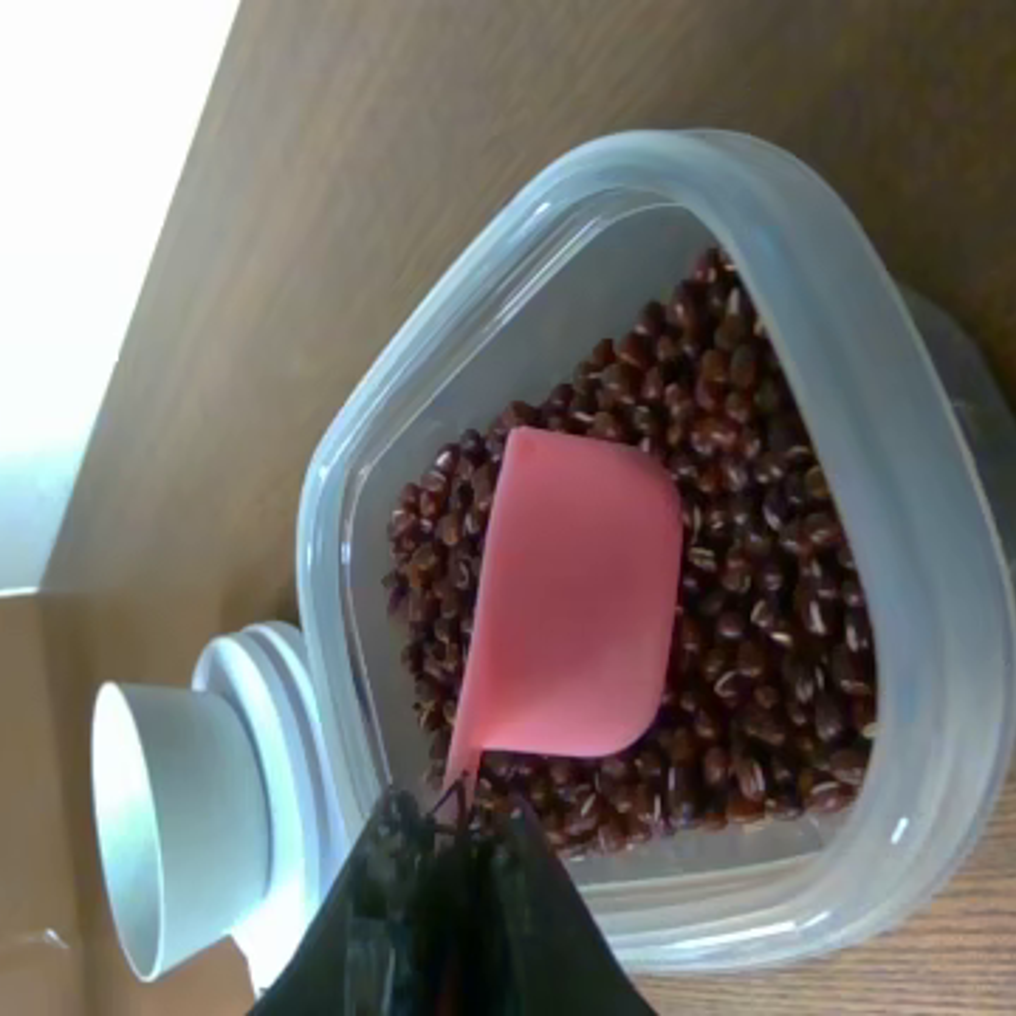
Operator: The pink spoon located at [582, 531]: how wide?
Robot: 2.4 cm
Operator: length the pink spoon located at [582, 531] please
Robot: 3.9 cm
